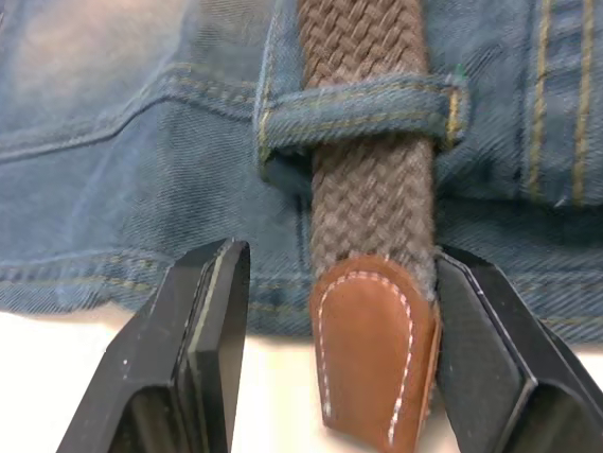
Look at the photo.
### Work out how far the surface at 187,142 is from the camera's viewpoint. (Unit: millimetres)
128 millimetres

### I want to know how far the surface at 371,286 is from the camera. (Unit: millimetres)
87 millimetres

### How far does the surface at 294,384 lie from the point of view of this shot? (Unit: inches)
4.3 inches

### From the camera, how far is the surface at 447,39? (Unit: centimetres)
10.0 centimetres

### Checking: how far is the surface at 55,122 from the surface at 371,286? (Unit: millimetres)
169 millimetres

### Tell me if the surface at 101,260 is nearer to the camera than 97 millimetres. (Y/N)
N

